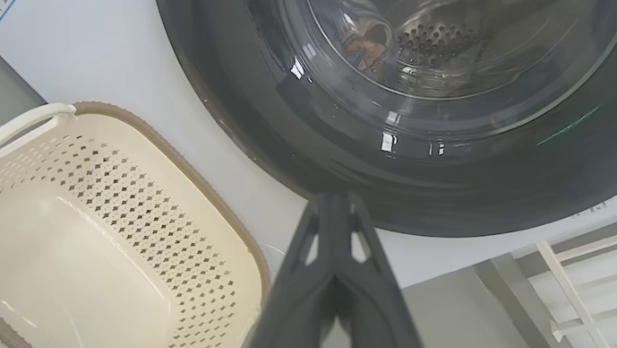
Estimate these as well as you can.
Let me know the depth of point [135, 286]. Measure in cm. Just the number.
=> 53.7
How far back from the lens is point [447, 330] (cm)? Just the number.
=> 110.7
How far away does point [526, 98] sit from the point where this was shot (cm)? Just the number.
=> 36.4
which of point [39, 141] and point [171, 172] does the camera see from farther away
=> point [171, 172]
